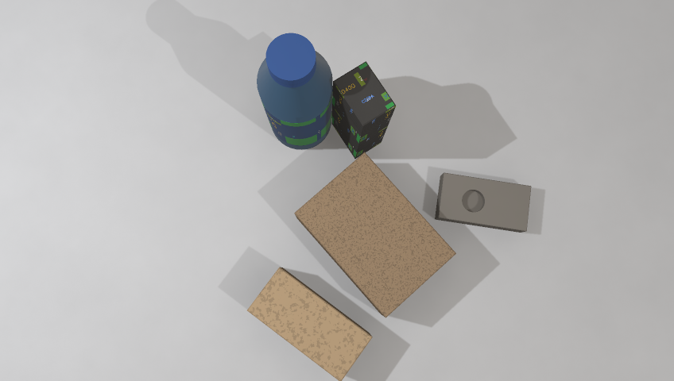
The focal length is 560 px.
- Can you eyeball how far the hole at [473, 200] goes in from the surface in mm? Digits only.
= 6
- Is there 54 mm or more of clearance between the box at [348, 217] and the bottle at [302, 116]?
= No
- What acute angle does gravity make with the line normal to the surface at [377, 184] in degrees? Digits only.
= 0
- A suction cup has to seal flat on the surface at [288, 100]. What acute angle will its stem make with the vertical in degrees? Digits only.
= 65
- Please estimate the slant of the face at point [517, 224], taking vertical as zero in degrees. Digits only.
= 90
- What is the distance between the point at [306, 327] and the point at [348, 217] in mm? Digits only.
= 86
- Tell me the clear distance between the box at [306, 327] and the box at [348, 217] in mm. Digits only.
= 17
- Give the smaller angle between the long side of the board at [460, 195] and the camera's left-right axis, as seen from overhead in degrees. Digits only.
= 9
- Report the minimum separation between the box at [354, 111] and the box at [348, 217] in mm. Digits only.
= 6
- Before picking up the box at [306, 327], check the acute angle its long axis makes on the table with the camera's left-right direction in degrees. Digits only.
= 36
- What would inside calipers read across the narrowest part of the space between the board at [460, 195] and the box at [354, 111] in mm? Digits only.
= 56
